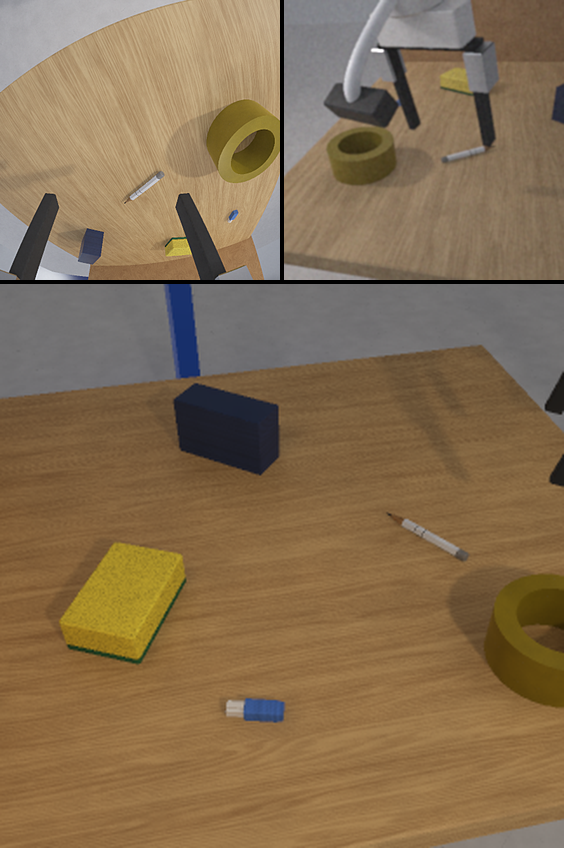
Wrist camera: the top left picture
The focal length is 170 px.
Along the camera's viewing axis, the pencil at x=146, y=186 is 27.8 centimeters out.
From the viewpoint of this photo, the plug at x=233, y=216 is 36.3 centimeters away.
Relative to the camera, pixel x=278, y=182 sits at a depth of 132.8 centimeters.
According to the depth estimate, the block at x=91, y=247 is 35.2 centimeters from the camera.
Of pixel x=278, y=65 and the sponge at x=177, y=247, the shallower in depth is pixel x=278, y=65.
